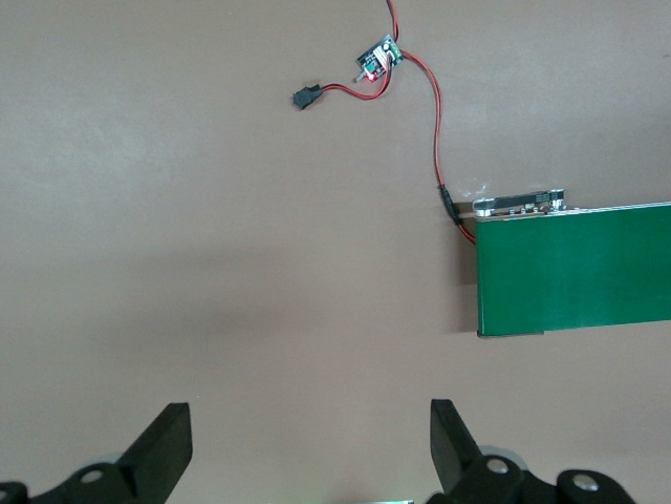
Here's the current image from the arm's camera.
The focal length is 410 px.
Question: The surface at x=461, y=50 is how far from the camera, in mm? Digits only.
Answer: 514

Question: The surface at x=375, y=260 is how far from the camera, in mm? Digits only.
Answer: 576

Question: The surface at x=649, y=299 is how far from the camera, in mm? Digits only.
Answer: 502

